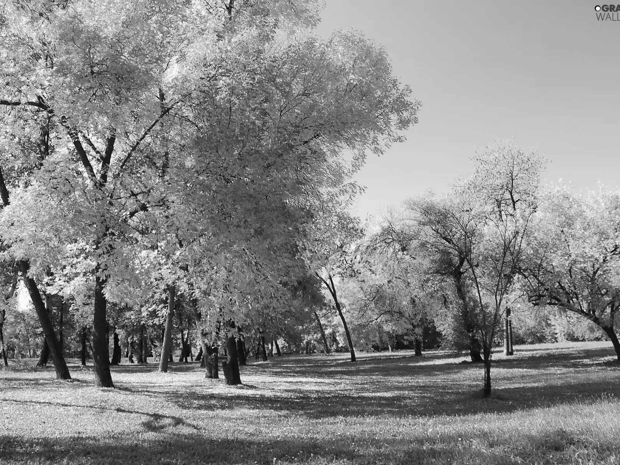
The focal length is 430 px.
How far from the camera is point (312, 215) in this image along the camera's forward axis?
13.6 m

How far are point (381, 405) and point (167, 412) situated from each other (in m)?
7.20

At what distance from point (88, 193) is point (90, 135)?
14.2 ft

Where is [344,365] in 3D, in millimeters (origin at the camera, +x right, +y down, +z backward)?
(3187, 12528, -40469)

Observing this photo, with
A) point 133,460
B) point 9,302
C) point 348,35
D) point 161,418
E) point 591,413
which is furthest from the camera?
point 9,302

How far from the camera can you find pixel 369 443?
28.0 feet

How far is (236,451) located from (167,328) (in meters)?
22.3

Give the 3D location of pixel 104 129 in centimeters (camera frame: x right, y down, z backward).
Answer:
(-595, -298, -1224)

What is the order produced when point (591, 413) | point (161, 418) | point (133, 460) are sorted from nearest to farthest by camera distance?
point (133, 460) < point (591, 413) < point (161, 418)

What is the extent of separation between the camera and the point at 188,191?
11226 millimetres

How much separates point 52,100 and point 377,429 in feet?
38.3

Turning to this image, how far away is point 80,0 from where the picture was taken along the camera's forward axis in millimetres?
11687

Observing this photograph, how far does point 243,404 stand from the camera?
48.4 feet

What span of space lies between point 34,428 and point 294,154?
937 cm

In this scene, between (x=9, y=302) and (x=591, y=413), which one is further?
(x=9, y=302)

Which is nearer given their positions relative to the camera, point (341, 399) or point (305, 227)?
point (305, 227)

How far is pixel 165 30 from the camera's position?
13.0 m

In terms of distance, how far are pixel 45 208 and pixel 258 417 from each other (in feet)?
26.9

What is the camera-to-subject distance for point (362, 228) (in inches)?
1452

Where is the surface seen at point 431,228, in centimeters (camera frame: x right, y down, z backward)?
(966, -35, -3469)

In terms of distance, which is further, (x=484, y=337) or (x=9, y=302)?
(x=9, y=302)

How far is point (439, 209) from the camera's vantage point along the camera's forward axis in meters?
34.1

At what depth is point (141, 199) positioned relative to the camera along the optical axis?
12185 millimetres
